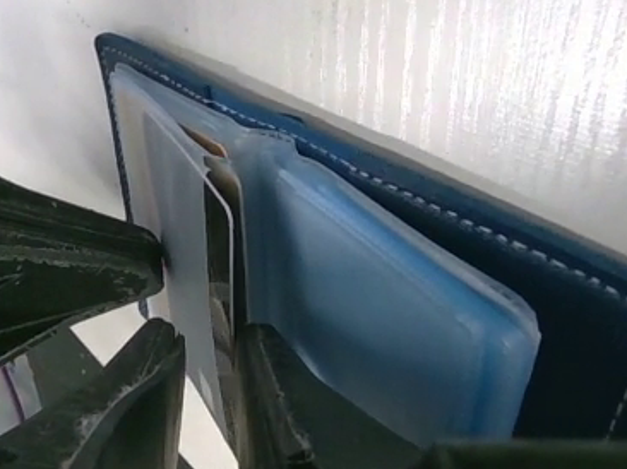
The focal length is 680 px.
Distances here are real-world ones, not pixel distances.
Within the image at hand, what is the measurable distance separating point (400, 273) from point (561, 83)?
0.04 meters

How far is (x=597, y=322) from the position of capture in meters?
0.10

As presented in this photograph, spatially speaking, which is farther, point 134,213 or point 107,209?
point 107,209

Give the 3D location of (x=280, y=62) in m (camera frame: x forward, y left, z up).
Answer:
(0.138, 0.007, 0.035)

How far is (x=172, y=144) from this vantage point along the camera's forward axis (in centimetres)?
15.2

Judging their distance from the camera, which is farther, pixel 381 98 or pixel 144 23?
pixel 144 23

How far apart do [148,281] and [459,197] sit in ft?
0.33

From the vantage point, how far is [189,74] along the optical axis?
0.524ft

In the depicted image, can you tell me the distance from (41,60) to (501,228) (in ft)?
0.65

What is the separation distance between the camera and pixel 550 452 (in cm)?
3.5

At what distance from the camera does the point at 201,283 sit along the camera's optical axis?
15.9 centimetres

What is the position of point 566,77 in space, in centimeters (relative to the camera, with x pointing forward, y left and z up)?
(9.4, -3.3, 2.1)

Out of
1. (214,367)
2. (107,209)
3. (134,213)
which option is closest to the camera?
(214,367)

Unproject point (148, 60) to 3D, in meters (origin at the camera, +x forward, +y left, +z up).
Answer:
(0.171, 0.043, 0.045)

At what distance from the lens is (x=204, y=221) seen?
0.15m

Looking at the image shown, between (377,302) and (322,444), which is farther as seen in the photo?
(377,302)

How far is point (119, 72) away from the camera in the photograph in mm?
178

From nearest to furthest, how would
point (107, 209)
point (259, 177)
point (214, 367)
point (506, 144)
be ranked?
point (506, 144) → point (259, 177) → point (214, 367) → point (107, 209)

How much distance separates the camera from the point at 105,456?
6.9cm

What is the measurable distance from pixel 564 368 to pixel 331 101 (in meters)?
0.06

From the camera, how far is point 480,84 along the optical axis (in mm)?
104

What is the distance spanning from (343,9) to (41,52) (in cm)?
16.1

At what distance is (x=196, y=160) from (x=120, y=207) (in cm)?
9.7
